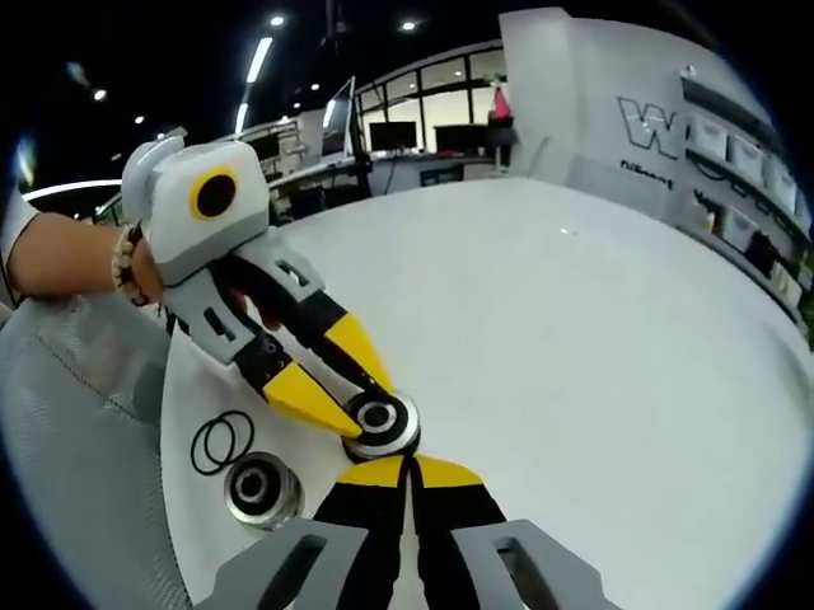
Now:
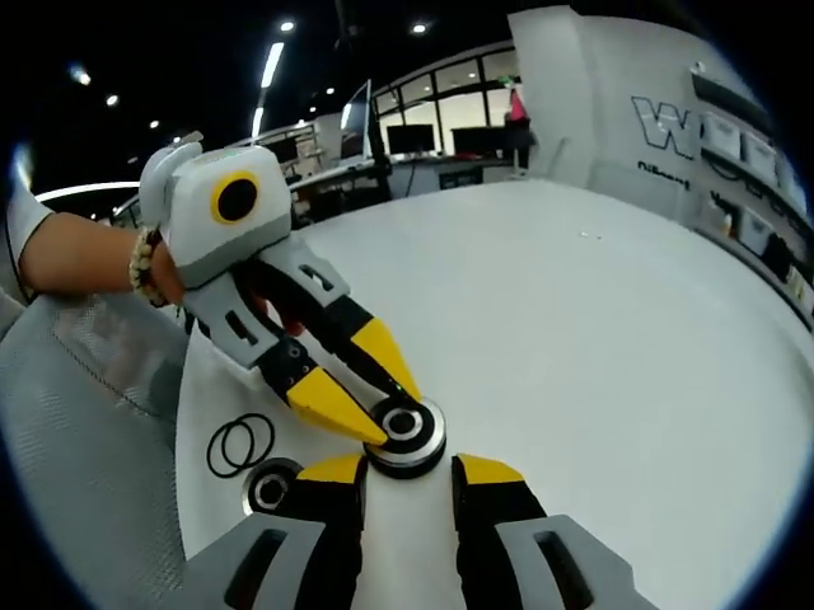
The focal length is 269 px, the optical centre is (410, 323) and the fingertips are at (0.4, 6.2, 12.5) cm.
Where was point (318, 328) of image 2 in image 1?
[294, 323]
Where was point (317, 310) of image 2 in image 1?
[293, 306]
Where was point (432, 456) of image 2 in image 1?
[405, 449]
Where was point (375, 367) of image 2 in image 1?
[349, 362]
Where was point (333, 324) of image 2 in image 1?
[309, 319]
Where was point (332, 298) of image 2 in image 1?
[307, 293]
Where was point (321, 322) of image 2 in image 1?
[296, 317]
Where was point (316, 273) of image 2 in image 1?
[292, 269]
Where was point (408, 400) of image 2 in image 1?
[382, 394]
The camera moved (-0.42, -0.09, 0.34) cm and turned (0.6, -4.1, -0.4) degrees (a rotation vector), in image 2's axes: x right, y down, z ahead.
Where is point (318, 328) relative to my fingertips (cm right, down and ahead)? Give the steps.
Same point in image 1: (294, 323)
Lens distortion: small
Without the rotation = (294, 323) rotated by (-0.6, 4.1, 0.4) degrees = (316, 325)
Shift in y = 325 - 328 = -3 px, too small to triangulate
Estimated depth ≈ 14.5 cm
Right of the camera = (x - centre x) * depth / focal length = (318 - 410) * 14.5 / 269 = -5.0 cm
Down from the camera = (y - centre y) * depth / focal length = (328 - 323) * 14.5 / 269 = 0.3 cm
Offset = (right, down, depth) - fingertips = (-5.0, 0.3, 14.5) - (0.4, 6.2, 12.5) = (-5.4, -5.9, 2.0) cm
Would the fingertips close on that exact spot? no
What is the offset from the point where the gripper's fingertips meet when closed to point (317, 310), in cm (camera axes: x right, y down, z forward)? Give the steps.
Same point in image 1: (293, 306)
Lens distortion: small
Without the rotation = (293, 306) rotated by (-0.6, 4.1, 0.4) degrees = (315, 309)
Shift in x = 315 - 317 = -2 px, too small to triangulate
Estimated depth ≈ 13.8 cm
Right of the camera ≈ -5.0 cm
Down from the camera ≈ -0.7 cm
Offset = (right, down, depth) - fingertips = (-5.0, -0.7, 13.8) - (0.4, 6.2, 12.5) = (-5.4, -6.9, 1.3) cm
Would the fingertips close on that exact spot? no
